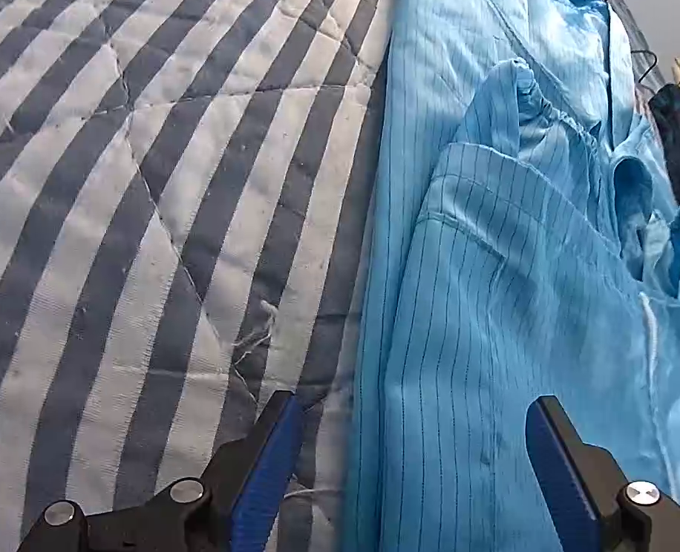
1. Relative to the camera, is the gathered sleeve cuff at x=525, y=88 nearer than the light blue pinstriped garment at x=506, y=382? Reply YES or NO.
NO
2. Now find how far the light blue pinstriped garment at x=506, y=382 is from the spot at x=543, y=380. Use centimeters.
Looks like 2.6 cm.
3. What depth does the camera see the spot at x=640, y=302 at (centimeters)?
That's 21.9 cm.
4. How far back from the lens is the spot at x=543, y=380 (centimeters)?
15.8 cm.
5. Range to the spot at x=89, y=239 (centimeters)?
I'd estimate 10.6 cm.
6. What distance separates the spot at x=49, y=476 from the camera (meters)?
It's 0.082 m away.
